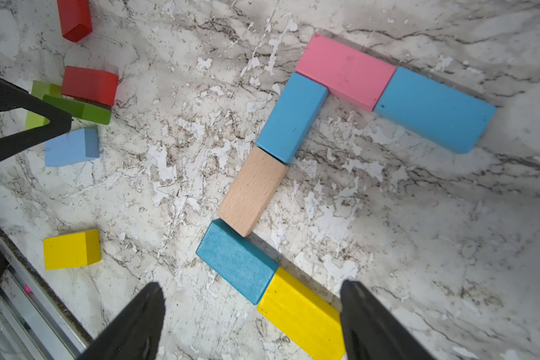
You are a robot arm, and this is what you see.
The gripper is lined up with the light blue wooden block near (x=431, y=109) once it moves 0.113 m to the right and 0.041 m up.
The horizontal and vertical correction to target the pink wooden block near (x=356, y=76) is 0.073 m to the right and 0.055 m up.
Centering the claw on the yellow block near (x=308, y=320) means moving it 0.041 m to the right and 0.082 m down.
The side-to-side move that centers the gripper on the tan wooden block near (x=260, y=175) is 0.010 m to the right.
The forward distance from the fingertips along the approach axis to the tan wooden block near (x=260, y=175) is 0.100 m.
